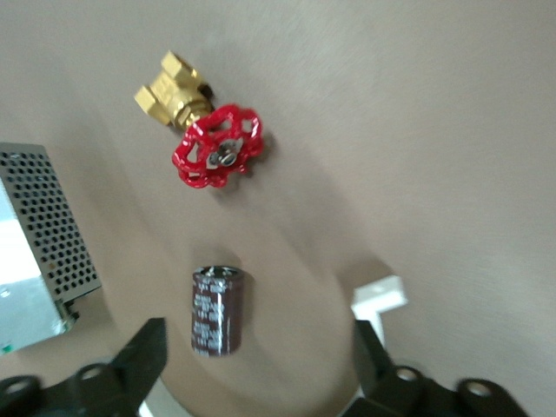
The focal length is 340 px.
* **grip width for the red valve near (224, 149):** 47 mm
* **the red valve near (224, 149) camera range:** 168 mm
